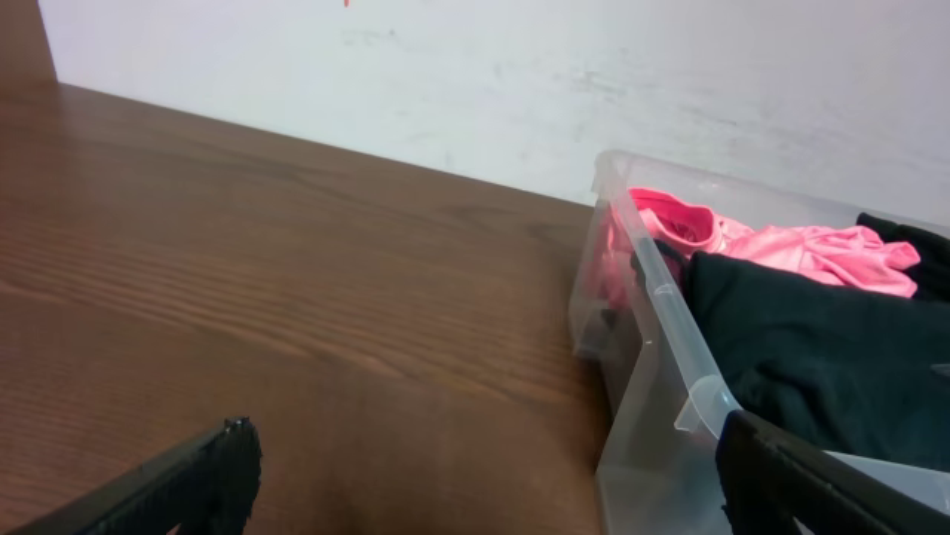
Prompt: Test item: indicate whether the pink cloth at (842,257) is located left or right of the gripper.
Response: right

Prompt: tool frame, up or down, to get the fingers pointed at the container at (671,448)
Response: down

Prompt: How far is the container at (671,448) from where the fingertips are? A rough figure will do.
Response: 15 centimetres

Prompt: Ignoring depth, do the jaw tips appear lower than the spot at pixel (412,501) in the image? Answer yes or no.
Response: no

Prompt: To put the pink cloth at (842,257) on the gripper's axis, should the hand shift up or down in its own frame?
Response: down

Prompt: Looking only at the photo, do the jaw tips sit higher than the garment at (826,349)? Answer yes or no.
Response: no

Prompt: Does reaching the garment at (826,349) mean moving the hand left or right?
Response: right

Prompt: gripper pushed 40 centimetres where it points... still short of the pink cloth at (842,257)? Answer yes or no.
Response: no

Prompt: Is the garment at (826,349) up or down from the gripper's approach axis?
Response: down

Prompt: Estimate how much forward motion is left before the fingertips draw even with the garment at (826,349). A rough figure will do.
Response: 10 centimetres

